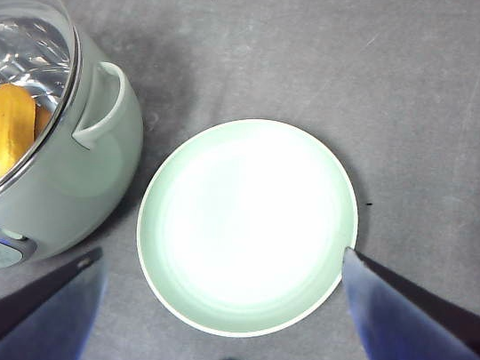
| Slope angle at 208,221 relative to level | 1° |
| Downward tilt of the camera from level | 63° |
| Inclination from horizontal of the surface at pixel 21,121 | 68° |
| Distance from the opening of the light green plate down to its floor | 0.8 inches |
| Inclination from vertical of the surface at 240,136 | 53° |
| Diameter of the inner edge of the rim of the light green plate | 7.5 inches |
